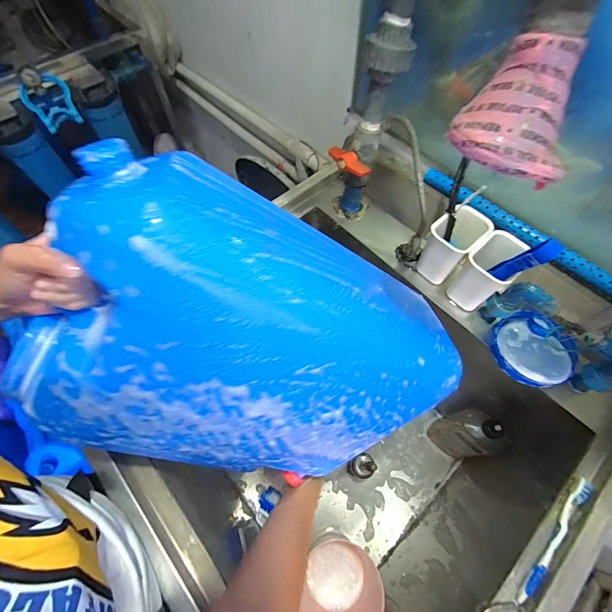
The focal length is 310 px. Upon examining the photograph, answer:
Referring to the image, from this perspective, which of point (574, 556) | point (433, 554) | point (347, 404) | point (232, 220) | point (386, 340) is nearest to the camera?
point (232, 220)

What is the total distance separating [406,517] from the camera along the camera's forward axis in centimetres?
75.7

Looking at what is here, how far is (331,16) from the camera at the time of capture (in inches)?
42.65

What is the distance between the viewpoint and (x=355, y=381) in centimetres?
30.4

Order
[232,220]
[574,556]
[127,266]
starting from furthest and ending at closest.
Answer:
1. [574,556]
2. [232,220]
3. [127,266]

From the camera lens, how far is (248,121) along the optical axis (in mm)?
968

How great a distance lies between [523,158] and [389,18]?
15.59 inches

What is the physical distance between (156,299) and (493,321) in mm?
545

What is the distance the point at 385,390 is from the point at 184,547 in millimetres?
337

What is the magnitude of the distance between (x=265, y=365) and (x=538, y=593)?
0.441 m

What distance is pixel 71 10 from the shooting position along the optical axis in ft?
3.450

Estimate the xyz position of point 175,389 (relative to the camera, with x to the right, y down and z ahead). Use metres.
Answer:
(-0.115, 0.074, 0.277)

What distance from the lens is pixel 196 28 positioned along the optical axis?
3.574ft

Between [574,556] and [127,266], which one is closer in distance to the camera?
[127,266]

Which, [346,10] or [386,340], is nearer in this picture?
[386,340]

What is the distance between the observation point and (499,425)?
605 millimetres

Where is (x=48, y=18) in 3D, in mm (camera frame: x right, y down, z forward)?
(-909, -1017, 1106)

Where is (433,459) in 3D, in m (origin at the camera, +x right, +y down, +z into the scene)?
(0.337, 0.405, 0.830)

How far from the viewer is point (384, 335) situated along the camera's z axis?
291mm

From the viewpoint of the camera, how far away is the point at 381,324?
0.291 m

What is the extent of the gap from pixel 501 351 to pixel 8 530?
0.588m

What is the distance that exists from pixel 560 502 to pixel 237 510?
2.149ft

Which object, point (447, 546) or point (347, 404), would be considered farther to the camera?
point (447, 546)
